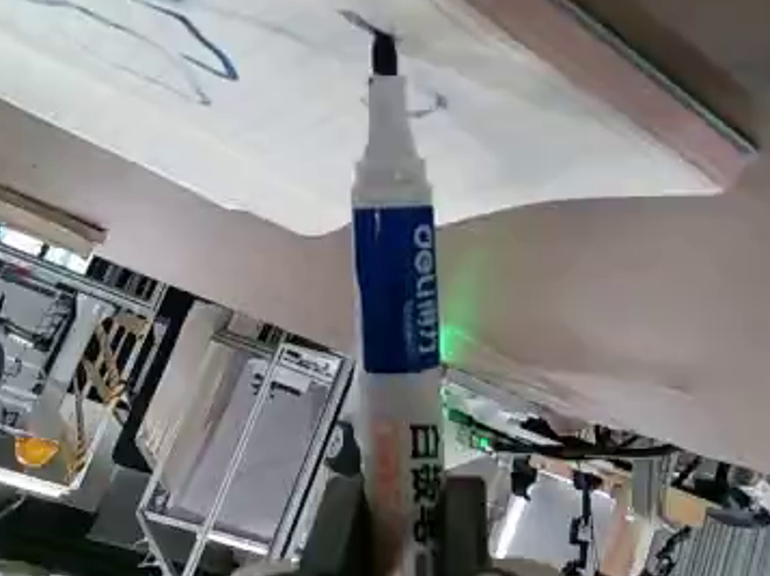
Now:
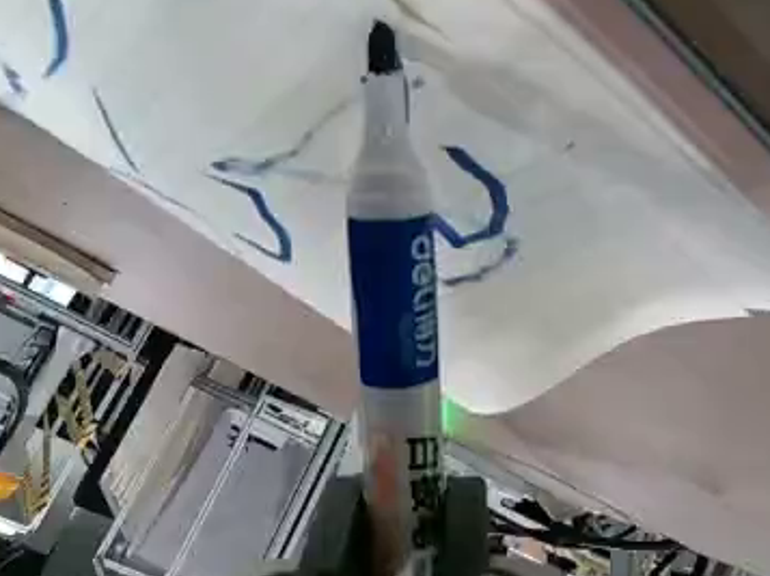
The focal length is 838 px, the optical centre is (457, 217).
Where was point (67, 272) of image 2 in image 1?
[64, 238]
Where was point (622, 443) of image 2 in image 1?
[593, 350]
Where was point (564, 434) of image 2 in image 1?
[542, 348]
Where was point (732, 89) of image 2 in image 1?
out of view
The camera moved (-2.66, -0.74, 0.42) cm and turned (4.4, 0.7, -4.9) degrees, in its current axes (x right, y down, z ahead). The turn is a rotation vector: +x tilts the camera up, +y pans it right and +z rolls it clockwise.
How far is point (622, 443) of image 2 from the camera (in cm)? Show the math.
In image 1: (593, 350)
Lens distortion: small
With the camera's turn undone = (593, 350) rotated by (-4.4, -0.7, 4.9) degrees = (570, 427)
Shift in x = 570 - 622 = -52 px
Pixels from centre = 570 - 457 = 113 px
Depth = (focal length * move right - pixels from centre * move ahead) / shift = (838 * (-2.66) - 113 * 0.42) / (-52) = (-2229.08 - 47.46) / (-52) = -2276.54 / (-52) = 43.8 cm
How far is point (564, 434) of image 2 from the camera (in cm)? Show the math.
In image 1: (542, 348)
Lens distortion: small
With the camera's turn undone = (542, 348) rotated by (-4.4, -0.7, 4.9) degrees = (518, 421)
Shift in x = 518 - 564 = -46 px
Pixels from centre = 518 - 457 = 61 px
Depth = (focal length * move right - pixels from centre * move ahead) / shift = (838 * (-2.66) - 61 * 0.42) / (-46) = (-2229.08 - 25.62) / (-46) = -2254.7 / (-46) = 49.0 cm
